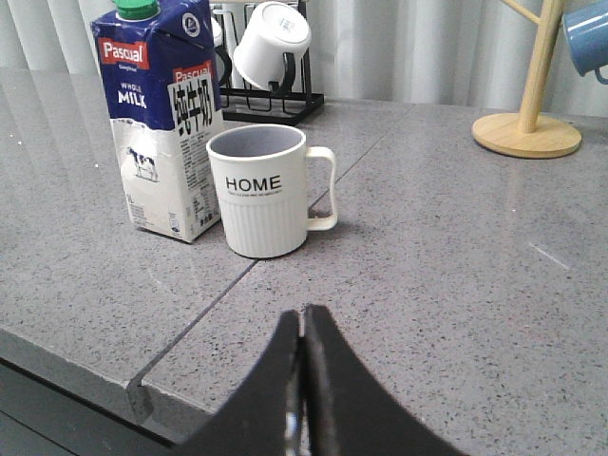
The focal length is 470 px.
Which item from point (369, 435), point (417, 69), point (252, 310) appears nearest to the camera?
point (369, 435)

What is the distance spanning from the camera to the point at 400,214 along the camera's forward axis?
1.502 ft

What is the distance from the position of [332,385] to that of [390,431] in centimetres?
1.6

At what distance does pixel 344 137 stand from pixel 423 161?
0.13m

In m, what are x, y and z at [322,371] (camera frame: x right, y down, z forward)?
(0.004, 0.028, 0.084)

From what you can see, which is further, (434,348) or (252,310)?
(252,310)

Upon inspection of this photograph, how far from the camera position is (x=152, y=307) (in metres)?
0.36

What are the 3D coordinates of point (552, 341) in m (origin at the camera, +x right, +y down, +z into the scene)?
(0.163, 0.081, 0.307)

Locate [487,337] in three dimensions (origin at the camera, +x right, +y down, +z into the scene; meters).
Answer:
(0.124, 0.080, 0.313)

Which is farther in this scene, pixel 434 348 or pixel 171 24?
pixel 171 24

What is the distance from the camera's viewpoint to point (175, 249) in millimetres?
427

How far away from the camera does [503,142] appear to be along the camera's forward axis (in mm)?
565

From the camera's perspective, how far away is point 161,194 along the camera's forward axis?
1.358ft

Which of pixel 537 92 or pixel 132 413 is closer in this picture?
pixel 132 413

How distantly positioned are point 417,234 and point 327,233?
0.269 ft

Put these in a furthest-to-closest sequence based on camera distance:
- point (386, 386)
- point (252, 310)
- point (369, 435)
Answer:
point (252, 310) → point (386, 386) → point (369, 435)

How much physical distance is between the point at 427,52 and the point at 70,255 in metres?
0.59

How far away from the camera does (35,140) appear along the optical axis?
0.70 meters

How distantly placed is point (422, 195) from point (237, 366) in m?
0.28

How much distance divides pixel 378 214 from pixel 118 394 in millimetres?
276

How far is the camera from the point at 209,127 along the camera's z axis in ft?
1.35

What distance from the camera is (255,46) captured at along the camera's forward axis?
0.64 metres

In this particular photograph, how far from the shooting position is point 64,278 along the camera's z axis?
1.302 feet
